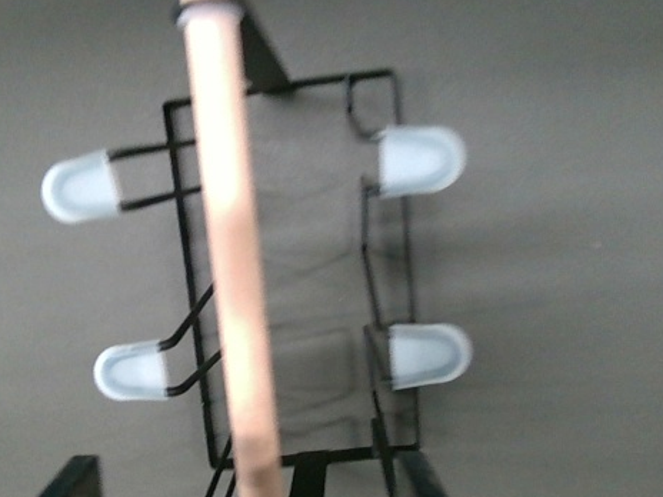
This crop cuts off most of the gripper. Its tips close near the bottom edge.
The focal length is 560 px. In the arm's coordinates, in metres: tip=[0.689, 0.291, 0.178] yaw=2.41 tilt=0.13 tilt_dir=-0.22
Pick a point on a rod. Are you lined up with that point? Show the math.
Rod: at (210, 24)
Spot straight below the gripper: (251, 493)
Gap right in the picture ≈ -0.006 m
Gap up in the picture ≈ 0.129 m
Picture right, in the arm's axes = (cos(yaw), sin(yaw)) = (cos(2.41), sin(2.41)) = (-0.744, 0.668)
Picture up, in the arm's axes = (-sin(yaw), cos(yaw)) = (-0.668, -0.744)
Move = gap right × picture right + gap up × picture up = -0.006 × (-0.744, 0.668) + 0.129 × (-0.668, -0.744) = (-0.082, -0.100) m
Target = tip + move = (0.689, 0.291) + (-0.082, -0.100) = (0.607, 0.191) m
Distance to move = √((-0.082)² + (-0.100)²) = 0.129 m
Lined up (within 0.02 m)? 0.129 ≥ 0.02, so no
